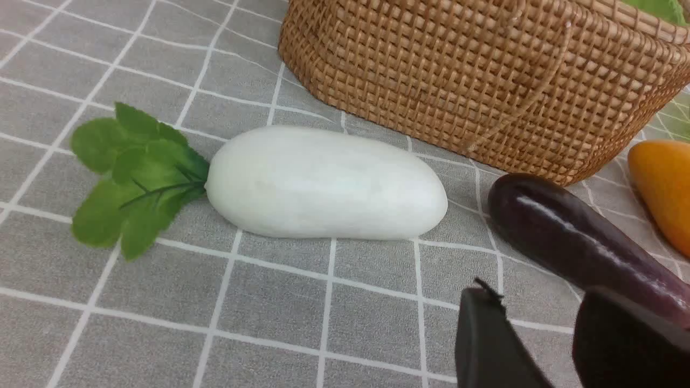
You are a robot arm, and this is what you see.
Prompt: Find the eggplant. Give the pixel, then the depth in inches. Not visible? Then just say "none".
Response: 571,243, 10.5 inches

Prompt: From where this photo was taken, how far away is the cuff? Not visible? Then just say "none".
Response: none

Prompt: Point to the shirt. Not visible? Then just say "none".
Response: none

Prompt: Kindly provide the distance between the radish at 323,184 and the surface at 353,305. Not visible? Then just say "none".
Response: 2.4 inches

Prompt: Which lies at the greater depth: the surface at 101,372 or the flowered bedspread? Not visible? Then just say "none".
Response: none

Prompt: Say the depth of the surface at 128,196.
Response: 8.5 inches

